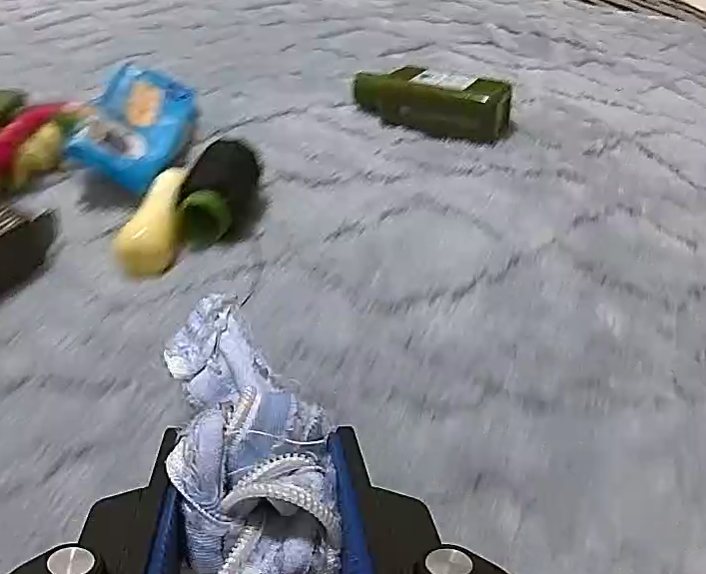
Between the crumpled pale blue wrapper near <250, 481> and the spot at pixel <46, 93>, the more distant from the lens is the spot at pixel <46, 93>.
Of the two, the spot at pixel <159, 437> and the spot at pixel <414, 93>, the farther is the spot at pixel <414, 93>.
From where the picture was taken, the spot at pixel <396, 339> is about 7.3 inches away.
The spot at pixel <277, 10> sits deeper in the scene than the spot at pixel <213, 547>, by 15.2 inches.
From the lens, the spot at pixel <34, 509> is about 5.2 inches away.
